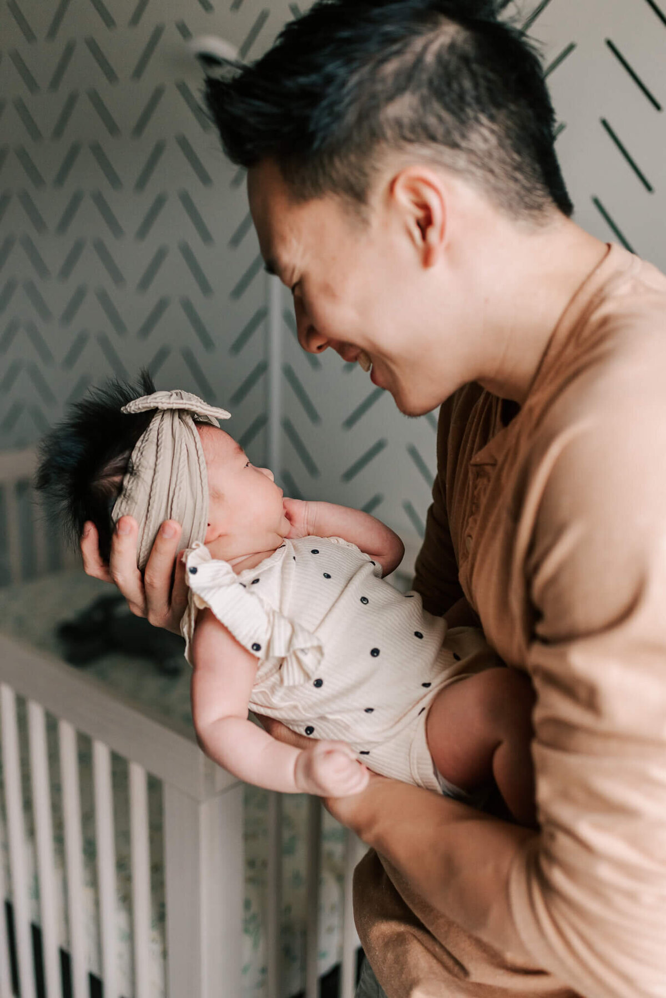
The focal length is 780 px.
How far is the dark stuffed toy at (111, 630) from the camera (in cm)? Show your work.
Edge pixels: (55, 629), (183, 645)
Real span ≈ 33.7 cm
Span in the image = sqrt((183 - 55)^2 + (645 - 629)^2) = 129 px
Depth = focal length * real span / span in the image = 780 * 33.7 / 129 = 203.8 cm
